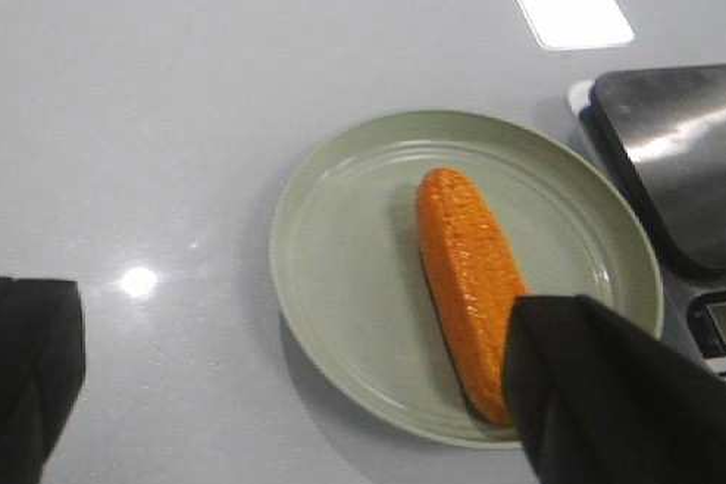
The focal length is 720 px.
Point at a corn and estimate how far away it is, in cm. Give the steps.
Pixel: (466, 267)
Edges: (435, 308), (523, 281)
Size in pixels = sqrt((523 - 435)**2 + (308 - 281)**2) = 92 px
Actual size ~ 4.4 cm
Depth = focal length * actual size / size in pixels = 720 * 4.4 / 92 = 34.4 cm
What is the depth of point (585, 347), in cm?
9.3
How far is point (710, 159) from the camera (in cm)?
40.3
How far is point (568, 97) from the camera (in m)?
0.444
